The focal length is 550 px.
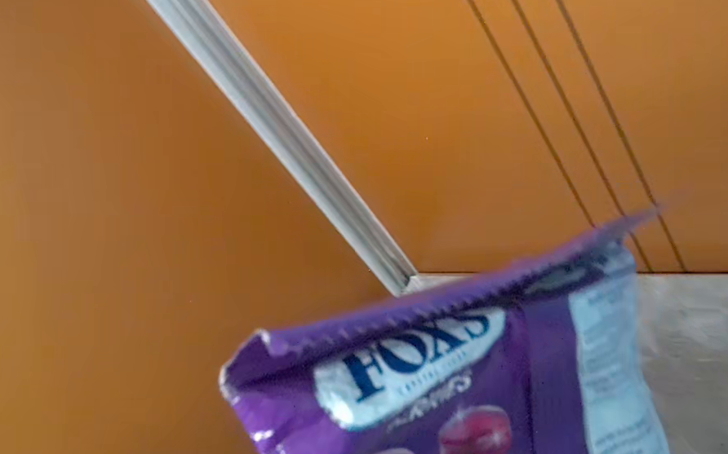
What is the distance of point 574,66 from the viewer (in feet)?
1.77

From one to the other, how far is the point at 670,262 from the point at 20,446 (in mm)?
741

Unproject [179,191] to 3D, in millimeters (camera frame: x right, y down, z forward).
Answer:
(-242, -44, 693)

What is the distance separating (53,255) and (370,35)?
1.391ft

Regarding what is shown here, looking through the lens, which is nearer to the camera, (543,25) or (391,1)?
(543,25)

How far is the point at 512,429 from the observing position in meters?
0.11

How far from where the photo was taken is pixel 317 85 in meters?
0.72

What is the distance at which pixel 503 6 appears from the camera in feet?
1.72

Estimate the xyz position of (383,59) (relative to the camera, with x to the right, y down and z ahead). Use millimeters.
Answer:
(19, -181, 637)

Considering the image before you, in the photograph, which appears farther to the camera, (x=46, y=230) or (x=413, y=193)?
(x=413, y=193)

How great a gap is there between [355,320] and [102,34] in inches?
26.34

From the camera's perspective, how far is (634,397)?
14.1cm

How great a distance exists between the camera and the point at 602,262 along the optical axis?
134 mm

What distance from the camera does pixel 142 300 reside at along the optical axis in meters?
0.65

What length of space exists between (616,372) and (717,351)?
519 mm

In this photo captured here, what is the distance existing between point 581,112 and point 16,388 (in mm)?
643

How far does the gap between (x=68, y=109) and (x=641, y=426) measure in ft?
2.10

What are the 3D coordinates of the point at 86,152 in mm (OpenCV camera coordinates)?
(-328, -82, 616)

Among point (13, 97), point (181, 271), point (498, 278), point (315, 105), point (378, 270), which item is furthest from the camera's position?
point (378, 270)

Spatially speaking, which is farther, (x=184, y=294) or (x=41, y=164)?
(x=184, y=294)

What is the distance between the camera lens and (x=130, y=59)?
25.83 inches

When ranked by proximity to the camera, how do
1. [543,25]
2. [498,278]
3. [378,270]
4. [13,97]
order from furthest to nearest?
[378,270] → [13,97] → [543,25] → [498,278]

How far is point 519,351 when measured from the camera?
11.5 centimetres
